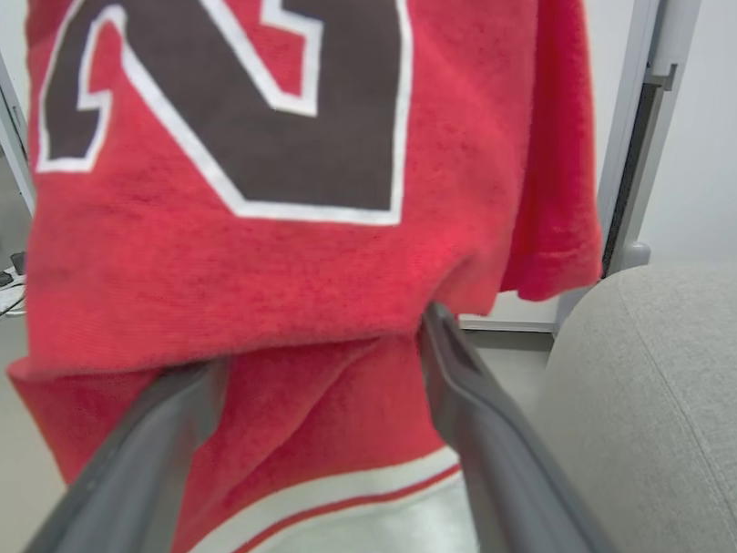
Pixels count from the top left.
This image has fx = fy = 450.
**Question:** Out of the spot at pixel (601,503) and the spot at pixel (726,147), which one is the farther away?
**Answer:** spot at pixel (726,147)

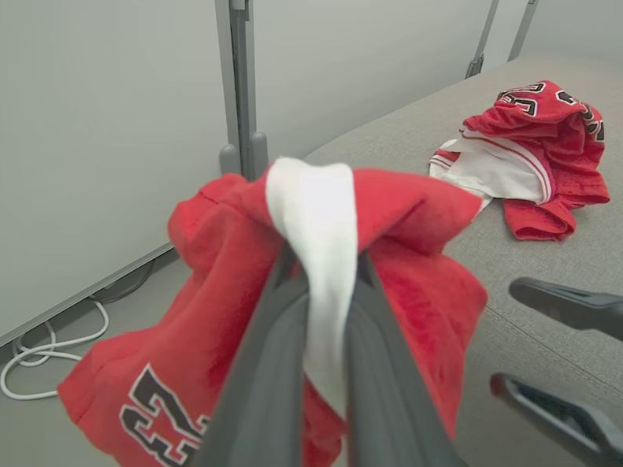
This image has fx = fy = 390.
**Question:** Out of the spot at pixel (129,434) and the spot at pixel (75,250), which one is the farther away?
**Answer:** spot at pixel (75,250)

